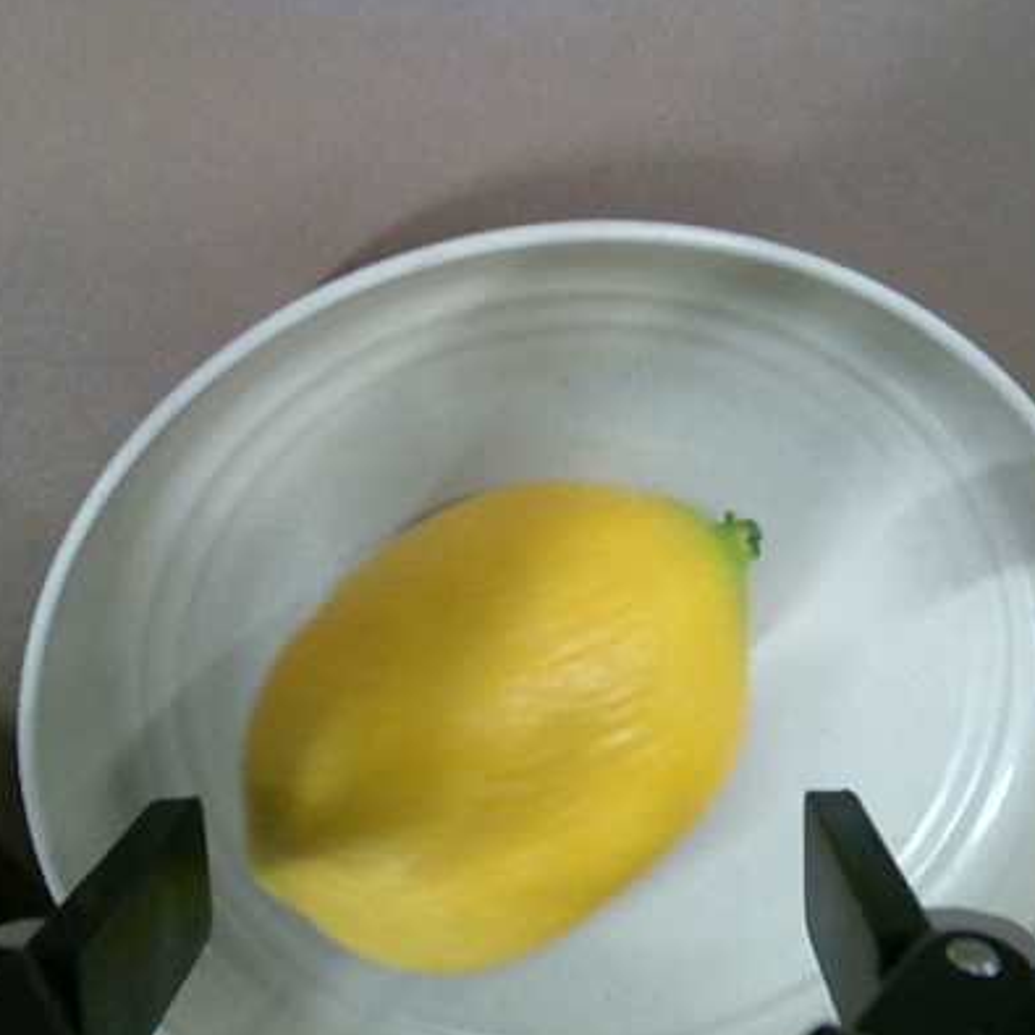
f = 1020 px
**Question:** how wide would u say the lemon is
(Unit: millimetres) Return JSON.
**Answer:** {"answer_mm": 80}

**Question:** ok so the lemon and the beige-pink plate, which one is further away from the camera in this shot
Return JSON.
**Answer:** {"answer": "beige-pink plate"}

